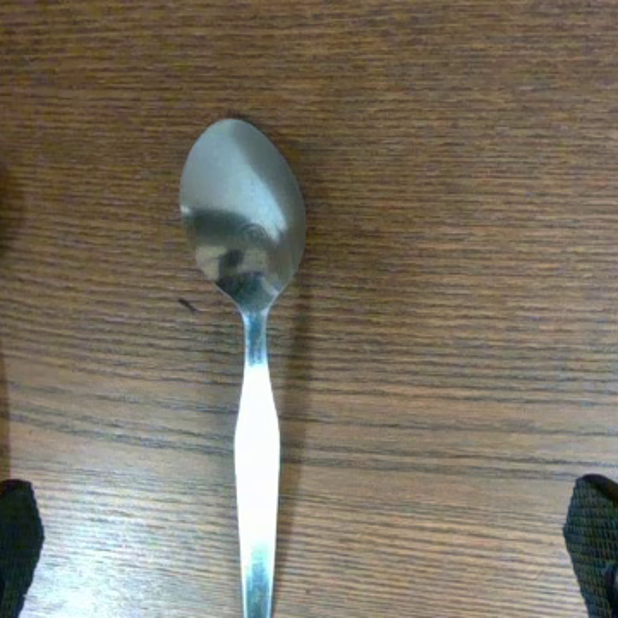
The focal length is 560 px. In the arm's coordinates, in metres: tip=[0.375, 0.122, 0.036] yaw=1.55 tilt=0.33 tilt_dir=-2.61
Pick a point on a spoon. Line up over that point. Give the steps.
Spoon: pixel (242, 206)
Going straight down, the gripper lands at: (336, 415)
Offset right in the picture ≈ -0.021 m
Offset up in the picture ≈ 0.051 m
Picture right, in the arm's axes = (cos(yaw), sin(yaw)) = (cos(1.55), sin(1.55)) = (0.021, 1.000)
Picture up, in the arm's axes = (-sin(yaw), cos(yaw)) = (-1.000, 0.021)
Move = offset right * picture right + offset up * picture up = -0.021 * (0.021, 1.000) + 0.051 * (-1.000, 0.021) = (-0.051, -0.020) m
New position = tip + move = (0.375, 0.122) + (-0.051, -0.020) = (0.324, 0.102) m
Distance to move = sqrt((-0.051)^2 + (-0.020)^2) = 0.055 m
Lined up already (within 0.02 m)? 0.055 >= 0.02, so no
